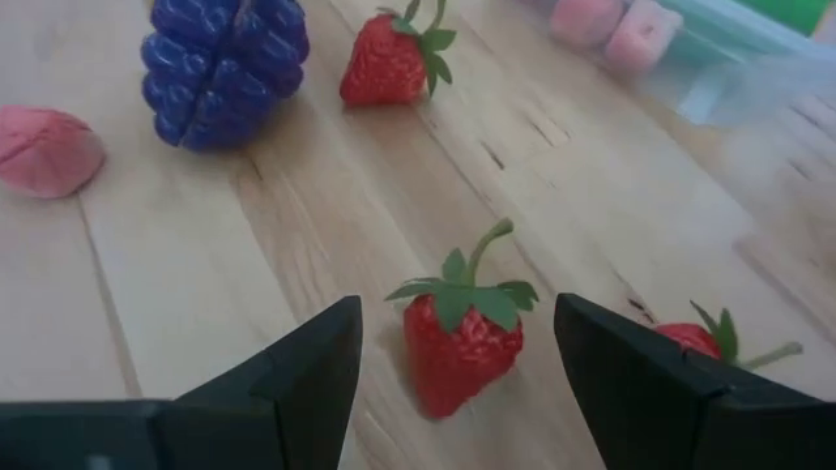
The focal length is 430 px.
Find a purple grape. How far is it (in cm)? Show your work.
Position in the image: (225, 65)
Opposite edges: (144, 75), (302, 75)
Size in the image = 302 − 144 = 158 px
True size ≈ 5.0 cm
Distance = focal length × true size / size in the image = 430 × 5.0 / 158 = 13.6 cm
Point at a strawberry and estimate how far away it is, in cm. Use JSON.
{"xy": [459, 332], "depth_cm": 10.4}
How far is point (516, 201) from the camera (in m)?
0.161
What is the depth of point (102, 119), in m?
0.154
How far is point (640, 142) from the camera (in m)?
0.185
